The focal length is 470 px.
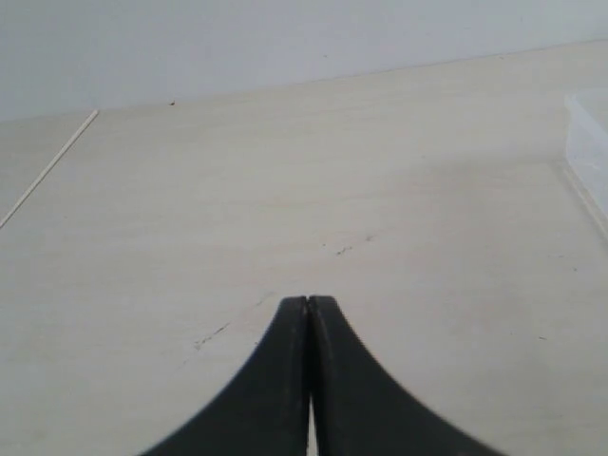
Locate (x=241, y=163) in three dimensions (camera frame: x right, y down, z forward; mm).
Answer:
(-66, -47, 509)

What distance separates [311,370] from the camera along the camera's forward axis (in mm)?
100

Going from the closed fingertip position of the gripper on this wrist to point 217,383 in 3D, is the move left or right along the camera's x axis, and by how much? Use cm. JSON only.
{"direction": "left", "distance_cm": 5.5}

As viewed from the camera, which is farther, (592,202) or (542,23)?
(542,23)

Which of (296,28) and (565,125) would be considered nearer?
(565,125)

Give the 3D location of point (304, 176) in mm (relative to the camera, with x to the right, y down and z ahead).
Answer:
(2, -31, 472)

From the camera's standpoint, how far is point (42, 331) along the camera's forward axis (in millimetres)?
357

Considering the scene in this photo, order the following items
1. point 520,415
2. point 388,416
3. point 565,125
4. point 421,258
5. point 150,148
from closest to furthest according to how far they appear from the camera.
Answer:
1. point 388,416
2. point 520,415
3. point 421,258
4. point 565,125
5. point 150,148

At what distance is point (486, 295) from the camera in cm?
31.8

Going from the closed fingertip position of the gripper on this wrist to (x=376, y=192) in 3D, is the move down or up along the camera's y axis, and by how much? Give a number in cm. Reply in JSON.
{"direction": "up", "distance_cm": 4.5}

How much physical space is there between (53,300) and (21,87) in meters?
0.433

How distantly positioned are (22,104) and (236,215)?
46.0 cm

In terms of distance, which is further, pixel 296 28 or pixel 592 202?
pixel 296 28

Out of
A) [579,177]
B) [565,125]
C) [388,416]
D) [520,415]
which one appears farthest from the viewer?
[565,125]

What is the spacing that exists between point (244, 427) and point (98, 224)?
43.6 centimetres

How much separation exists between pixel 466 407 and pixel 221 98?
524 millimetres

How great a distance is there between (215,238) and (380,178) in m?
0.166

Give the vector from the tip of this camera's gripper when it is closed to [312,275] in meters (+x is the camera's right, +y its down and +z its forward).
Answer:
(0.006, 0.021, 0.237)

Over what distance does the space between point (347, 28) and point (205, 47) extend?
0.624 feet

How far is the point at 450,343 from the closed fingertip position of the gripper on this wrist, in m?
0.202

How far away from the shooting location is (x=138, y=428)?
0.909 ft

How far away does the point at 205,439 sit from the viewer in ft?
0.202

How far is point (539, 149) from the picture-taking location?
17.62 inches

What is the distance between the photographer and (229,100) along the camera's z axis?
25.73 inches

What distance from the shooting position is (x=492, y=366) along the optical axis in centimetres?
27.6

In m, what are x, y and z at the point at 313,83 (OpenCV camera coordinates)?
(0.015, -0.174, 0.656)

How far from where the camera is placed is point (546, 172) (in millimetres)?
417
